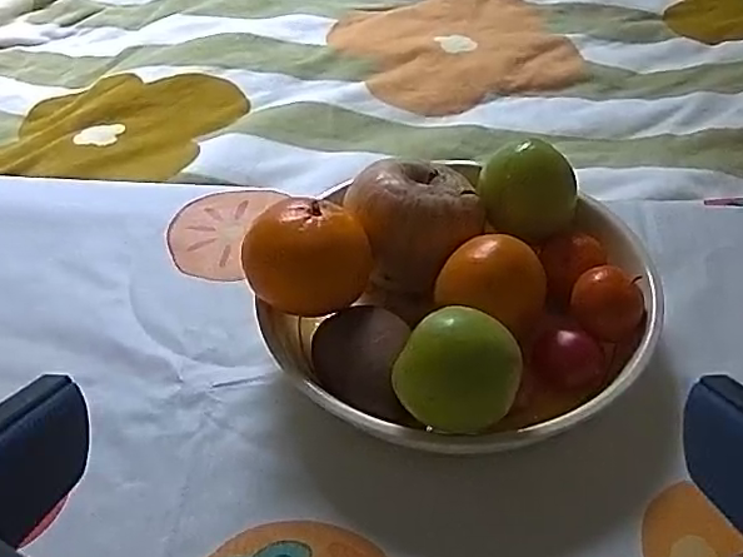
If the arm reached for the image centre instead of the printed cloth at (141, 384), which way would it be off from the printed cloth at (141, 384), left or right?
Right.
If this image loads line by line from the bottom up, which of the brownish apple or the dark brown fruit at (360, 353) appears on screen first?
The dark brown fruit.
